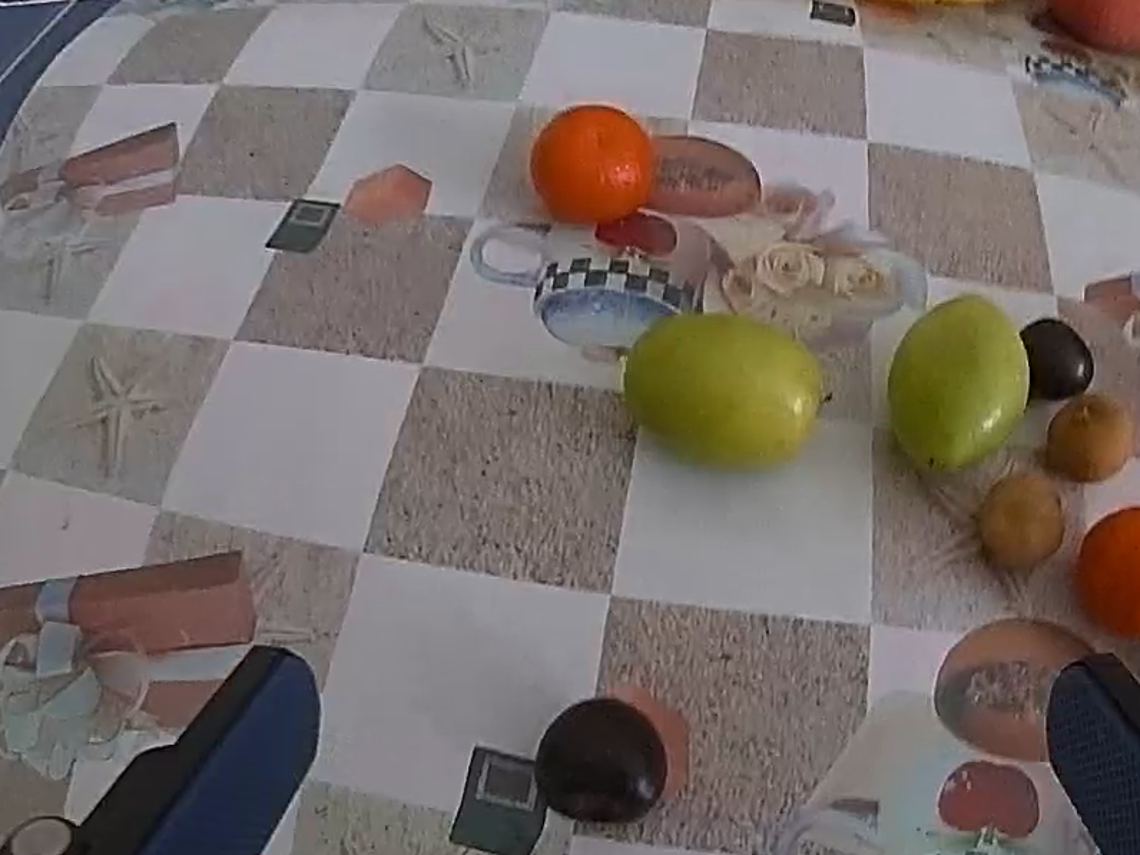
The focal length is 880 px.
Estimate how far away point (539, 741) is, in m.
0.18
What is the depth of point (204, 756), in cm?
7.6
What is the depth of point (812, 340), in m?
0.26
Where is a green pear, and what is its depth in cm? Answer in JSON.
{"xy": [958, 365], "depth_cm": 21.8}
